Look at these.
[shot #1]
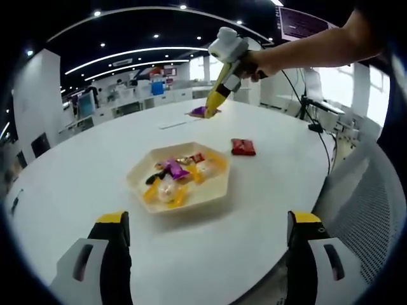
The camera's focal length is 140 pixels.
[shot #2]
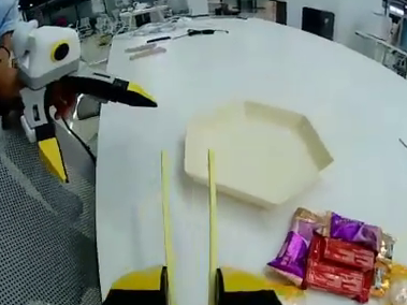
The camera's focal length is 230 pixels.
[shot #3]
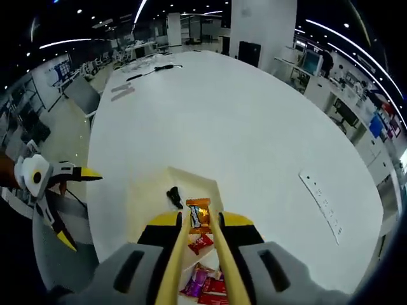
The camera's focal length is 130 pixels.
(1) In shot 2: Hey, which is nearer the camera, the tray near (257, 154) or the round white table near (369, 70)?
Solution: The tray.
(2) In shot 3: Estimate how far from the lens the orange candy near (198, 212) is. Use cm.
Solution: About 12.1 centimetres.
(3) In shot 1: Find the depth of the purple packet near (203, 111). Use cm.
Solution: 29.2 centimetres, roughly.
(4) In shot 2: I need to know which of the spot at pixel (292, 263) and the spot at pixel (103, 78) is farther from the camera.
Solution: I think the spot at pixel (103, 78).
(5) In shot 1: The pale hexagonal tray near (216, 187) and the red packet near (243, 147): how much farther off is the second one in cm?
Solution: Just about 11.9 centimetres.
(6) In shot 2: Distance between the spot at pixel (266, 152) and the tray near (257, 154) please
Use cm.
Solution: Looks like 1.6 centimetres.
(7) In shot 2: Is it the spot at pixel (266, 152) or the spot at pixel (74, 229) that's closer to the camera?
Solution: The spot at pixel (74, 229) sits closer.
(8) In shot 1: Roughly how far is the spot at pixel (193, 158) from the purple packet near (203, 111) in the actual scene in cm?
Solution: Approximately 11.3 centimetres.
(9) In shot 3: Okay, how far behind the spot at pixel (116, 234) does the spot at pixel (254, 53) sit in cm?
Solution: That's about 160.6 centimetres.
